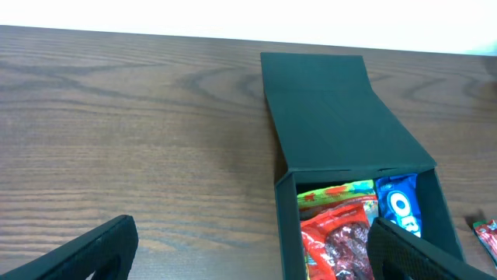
In OpenGL-style texture coordinates with v = 0 at the bottom of the image, which has the smaller v, the lid or the blue packet at pixel (x=396, y=187)?
the blue packet

Would lifting the lid straight up in the picture leave it on the right side of the image?
yes

